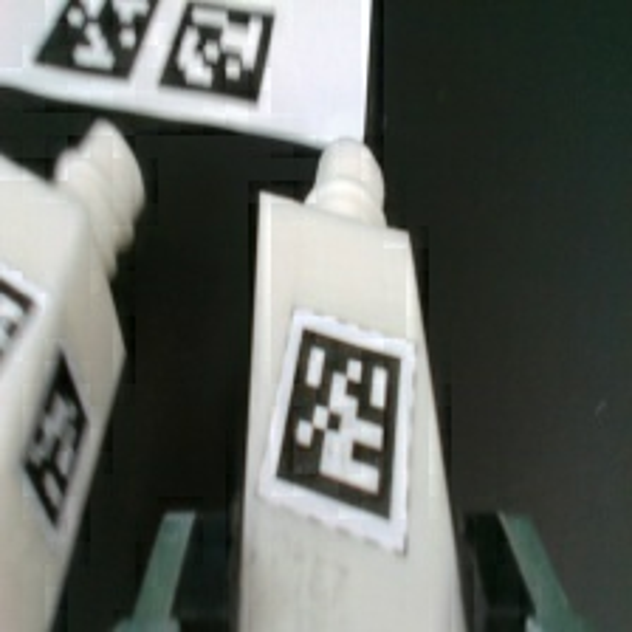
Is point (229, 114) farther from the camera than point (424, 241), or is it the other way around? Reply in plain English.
When point (229, 114) and point (424, 241) are compared by camera distance, the farther is point (229, 114).
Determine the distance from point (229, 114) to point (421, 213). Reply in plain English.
The estimated distance from point (421, 213) to point (229, 114) is 3.3 in.
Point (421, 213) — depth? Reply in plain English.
The range from the camera to point (421, 213) is 6.8 in.
